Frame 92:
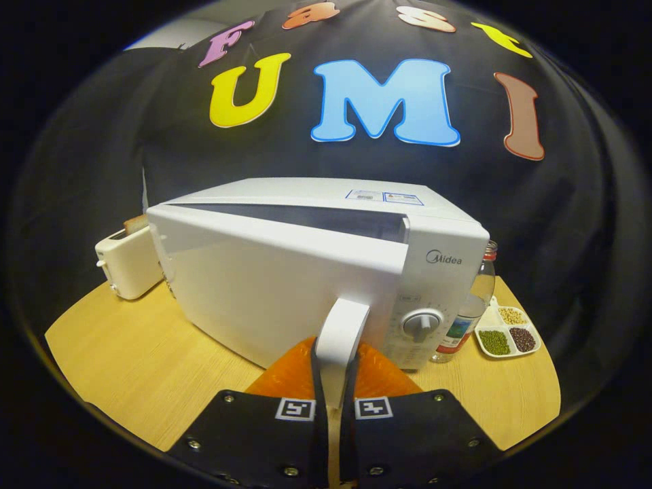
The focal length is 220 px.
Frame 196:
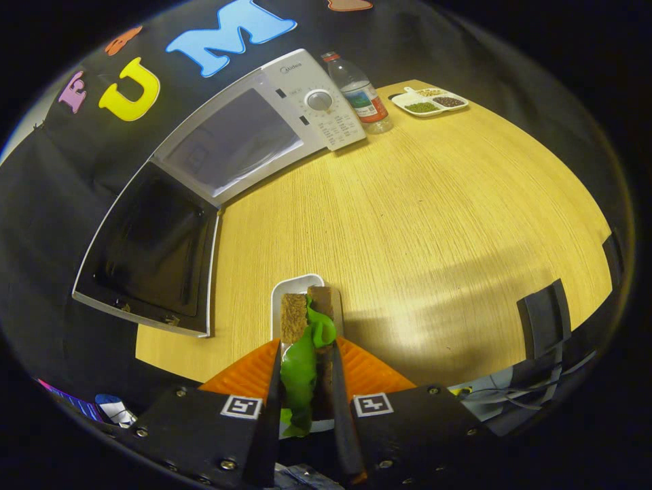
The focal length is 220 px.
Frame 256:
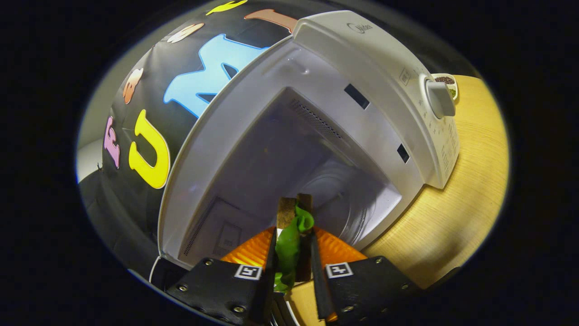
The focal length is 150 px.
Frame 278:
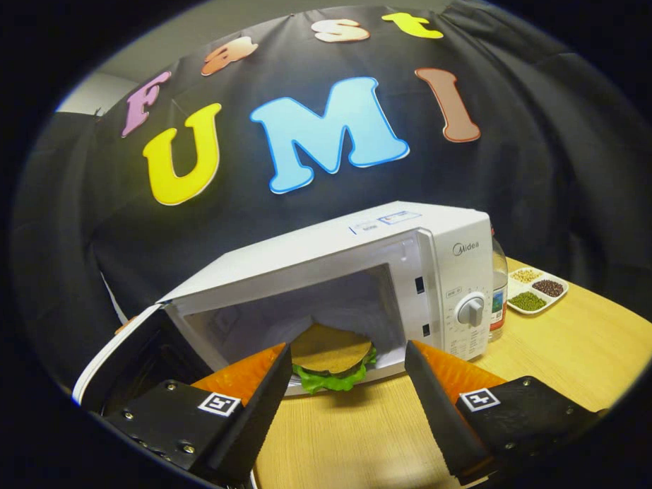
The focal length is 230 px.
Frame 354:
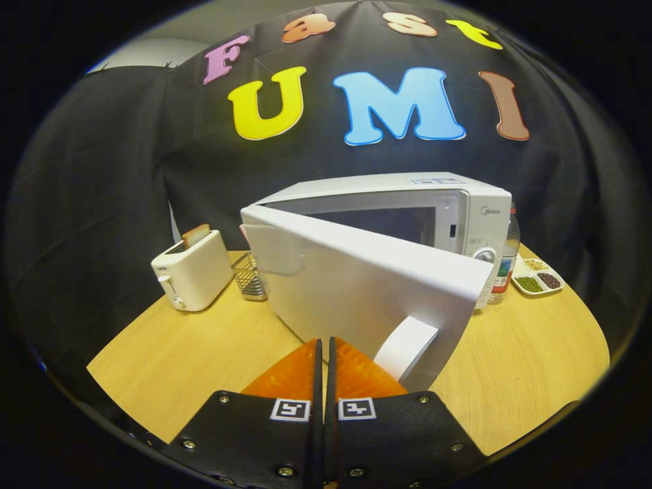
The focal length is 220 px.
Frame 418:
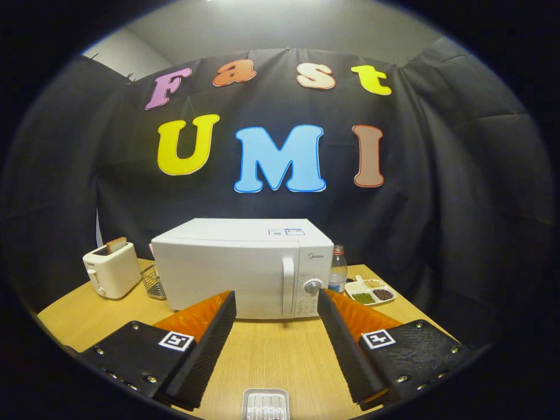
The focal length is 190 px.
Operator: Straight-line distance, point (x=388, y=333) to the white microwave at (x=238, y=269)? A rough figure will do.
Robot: 341 mm
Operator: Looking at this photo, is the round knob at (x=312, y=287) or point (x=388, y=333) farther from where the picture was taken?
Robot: the round knob at (x=312, y=287)
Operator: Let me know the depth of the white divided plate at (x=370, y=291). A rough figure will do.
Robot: 502 mm
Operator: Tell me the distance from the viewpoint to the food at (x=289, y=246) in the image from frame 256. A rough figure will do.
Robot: 96 mm
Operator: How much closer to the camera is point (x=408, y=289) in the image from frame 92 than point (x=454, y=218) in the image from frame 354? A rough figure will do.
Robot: 101 mm
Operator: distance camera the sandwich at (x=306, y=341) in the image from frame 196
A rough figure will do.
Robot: 112 mm
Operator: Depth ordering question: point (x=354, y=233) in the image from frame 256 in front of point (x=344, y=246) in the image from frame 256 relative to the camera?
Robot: nope
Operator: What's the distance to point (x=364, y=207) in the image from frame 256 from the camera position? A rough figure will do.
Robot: 163 mm
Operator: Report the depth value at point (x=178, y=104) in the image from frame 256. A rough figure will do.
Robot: 344 mm
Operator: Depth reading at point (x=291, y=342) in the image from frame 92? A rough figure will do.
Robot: 176 mm
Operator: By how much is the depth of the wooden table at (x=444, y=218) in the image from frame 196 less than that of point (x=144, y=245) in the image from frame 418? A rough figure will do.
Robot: 517 mm
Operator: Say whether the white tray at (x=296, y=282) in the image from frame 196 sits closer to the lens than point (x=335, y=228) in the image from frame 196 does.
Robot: yep
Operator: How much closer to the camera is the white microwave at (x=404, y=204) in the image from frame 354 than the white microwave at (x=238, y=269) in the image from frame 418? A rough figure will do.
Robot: 87 mm
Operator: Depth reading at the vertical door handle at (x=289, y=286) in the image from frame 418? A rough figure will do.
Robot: 360 mm
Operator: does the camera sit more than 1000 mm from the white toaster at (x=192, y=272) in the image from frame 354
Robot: nope
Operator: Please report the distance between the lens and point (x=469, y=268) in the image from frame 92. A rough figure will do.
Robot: 150 mm
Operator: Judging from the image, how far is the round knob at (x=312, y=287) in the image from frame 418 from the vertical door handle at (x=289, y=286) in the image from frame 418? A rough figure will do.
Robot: 55 mm
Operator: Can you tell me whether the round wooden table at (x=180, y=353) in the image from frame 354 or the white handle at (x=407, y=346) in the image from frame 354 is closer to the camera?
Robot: the white handle
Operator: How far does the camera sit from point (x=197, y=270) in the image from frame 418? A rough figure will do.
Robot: 365 mm
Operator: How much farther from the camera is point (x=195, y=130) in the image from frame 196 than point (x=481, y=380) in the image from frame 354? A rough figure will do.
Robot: 120 mm
